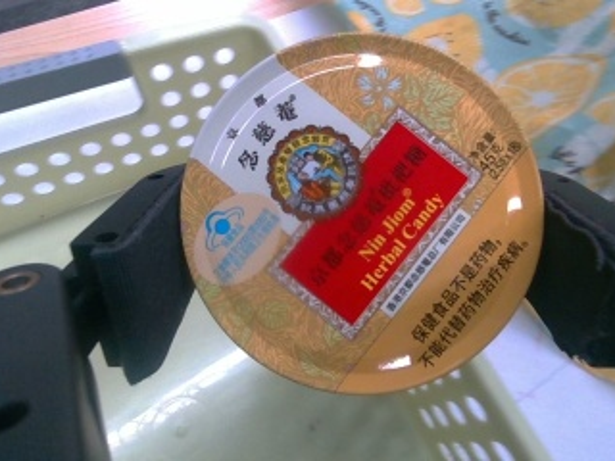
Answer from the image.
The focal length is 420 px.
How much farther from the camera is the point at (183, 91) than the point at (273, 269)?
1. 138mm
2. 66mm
1

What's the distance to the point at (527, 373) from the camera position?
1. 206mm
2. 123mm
1

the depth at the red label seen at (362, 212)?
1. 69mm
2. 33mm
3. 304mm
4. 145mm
1

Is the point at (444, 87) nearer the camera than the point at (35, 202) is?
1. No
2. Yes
2

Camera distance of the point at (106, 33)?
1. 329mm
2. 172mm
1

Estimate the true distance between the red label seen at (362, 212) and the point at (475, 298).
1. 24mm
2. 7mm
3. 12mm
1

